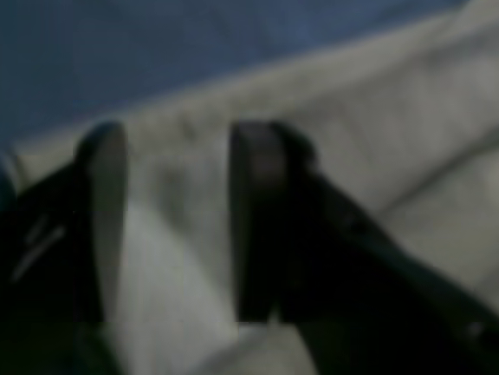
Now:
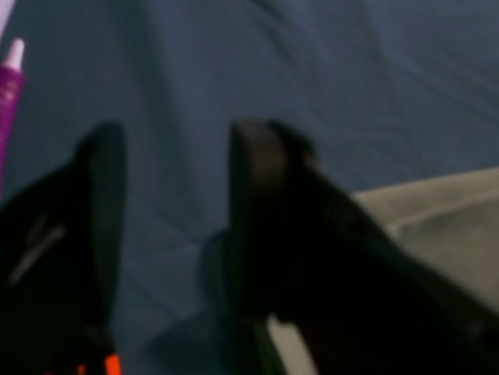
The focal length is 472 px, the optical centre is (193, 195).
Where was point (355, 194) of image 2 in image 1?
[185, 94]
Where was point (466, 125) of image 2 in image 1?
out of view
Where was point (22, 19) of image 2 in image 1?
out of view
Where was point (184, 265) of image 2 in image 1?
out of view
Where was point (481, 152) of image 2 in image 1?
[335, 25]
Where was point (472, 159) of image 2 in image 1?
[326, 34]
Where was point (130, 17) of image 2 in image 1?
out of view
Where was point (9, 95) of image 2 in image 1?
out of view
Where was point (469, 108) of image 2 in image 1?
out of view
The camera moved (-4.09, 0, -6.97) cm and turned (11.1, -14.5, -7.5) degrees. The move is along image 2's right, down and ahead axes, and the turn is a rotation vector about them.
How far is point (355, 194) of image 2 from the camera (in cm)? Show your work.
In image 1: (185, 94)
Lens distortion: small
Corrected for the turn = (185, 94) rotated by (-11.1, 14.5, 7.5) degrees = (313, 193)
Shift in x = 313 - 355 = -42 px
Pixels from centre = 313 - 193 = 120 px
Depth = (focal length * move right - pixels from centre * move ahead) / shift = (472 * (-4.09) - 120 * (-6.97)) / (-42) = (-1930.48 - (-836.4)) / (-42) = -1094.08 / (-42) = 26.0 cm
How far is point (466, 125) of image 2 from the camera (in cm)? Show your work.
In image 1: out of view, so can't triangulate
Depth by eye ~ 27.7 cm
